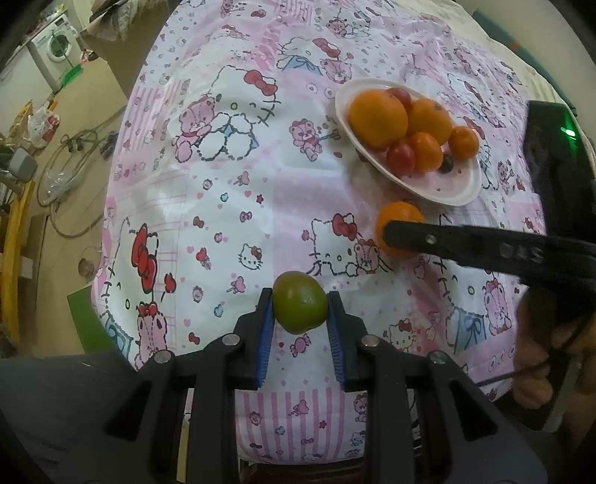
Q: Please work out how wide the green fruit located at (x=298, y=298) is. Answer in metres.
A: 0.03
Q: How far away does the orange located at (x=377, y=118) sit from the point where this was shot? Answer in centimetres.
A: 18
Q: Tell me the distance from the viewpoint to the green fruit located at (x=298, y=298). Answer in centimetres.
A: 10
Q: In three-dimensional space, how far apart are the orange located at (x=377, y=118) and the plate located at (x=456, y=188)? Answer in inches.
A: 5
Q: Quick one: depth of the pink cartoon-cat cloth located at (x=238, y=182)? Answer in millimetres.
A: 174
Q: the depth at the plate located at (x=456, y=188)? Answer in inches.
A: 8
